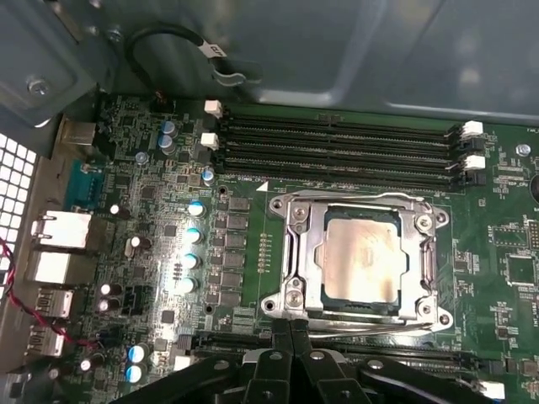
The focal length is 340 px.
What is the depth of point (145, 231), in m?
0.19
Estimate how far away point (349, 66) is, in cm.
17.0
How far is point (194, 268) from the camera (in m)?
0.18
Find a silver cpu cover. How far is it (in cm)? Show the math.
Pixel: (358, 263)
Edge pixels: (356, 331), (362, 195)
Size in the image = √((362 − 356)² + (331 − 195)²) = 136 px
True size ≈ 7.4 cm
Depth = focal length × true size ÷ size in the image = 340 × 7.4 ÷ 136 = 18.5 cm
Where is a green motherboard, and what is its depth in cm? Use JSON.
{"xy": [487, 247], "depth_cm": 18.7}
